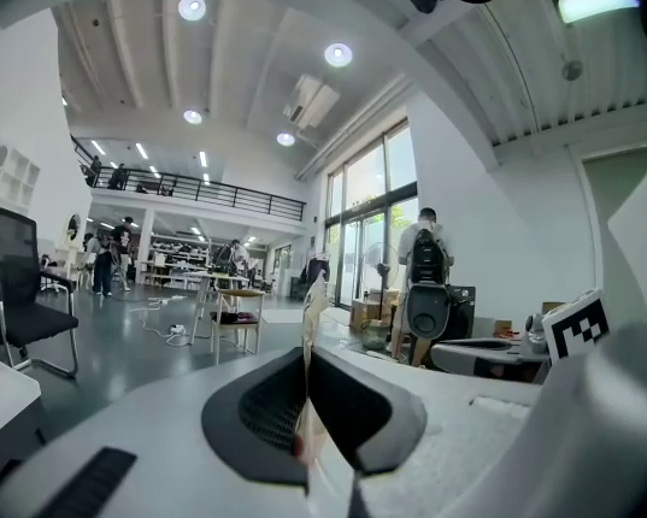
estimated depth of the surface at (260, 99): 394.4 centimetres
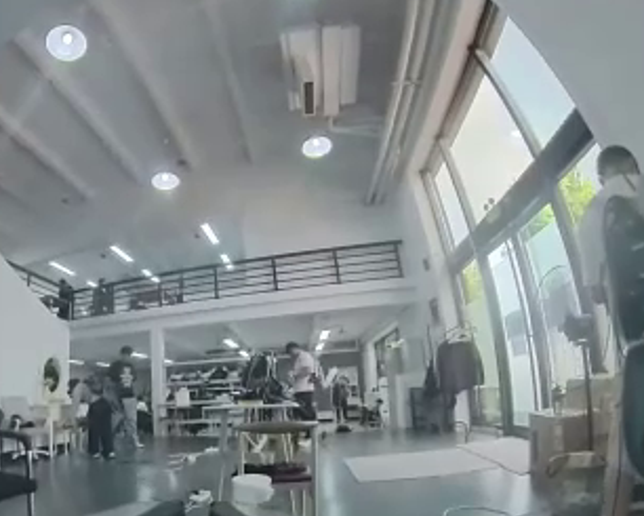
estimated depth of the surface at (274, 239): 644.0 centimetres
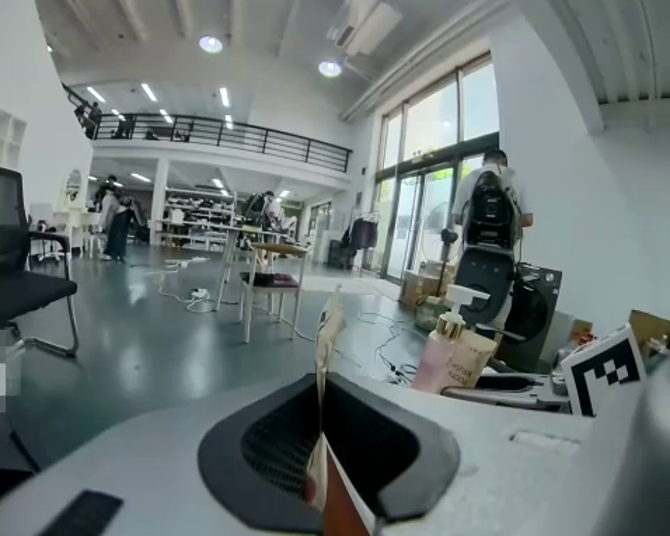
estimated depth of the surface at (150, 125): 386.8 centimetres
